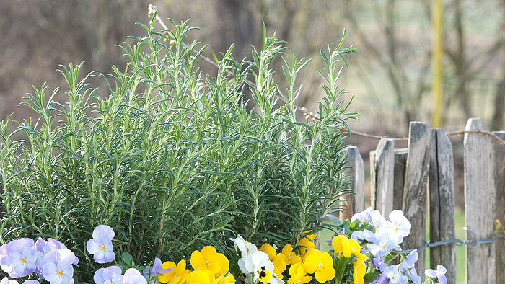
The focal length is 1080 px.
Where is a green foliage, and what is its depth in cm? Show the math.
Pixel: (176, 151)
Opposite edges: (1, 173), (344, 132)
Apparent size = √((344 - 1)² + (173 - 132)²) = 345 px
Real size ≈ 43.9 cm
Depth = focal length × real size / apparent size = 1080 × 43.9 / 345 = 137.4 cm
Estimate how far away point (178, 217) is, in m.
1.35
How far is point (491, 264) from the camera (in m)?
1.86
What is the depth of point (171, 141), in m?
1.34
